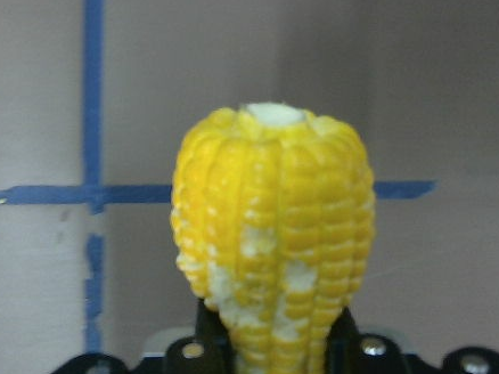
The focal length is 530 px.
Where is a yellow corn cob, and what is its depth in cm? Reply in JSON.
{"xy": [273, 196], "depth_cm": 11.7}
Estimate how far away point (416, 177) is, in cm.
29.3
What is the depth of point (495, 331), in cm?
30.7
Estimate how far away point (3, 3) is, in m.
0.270
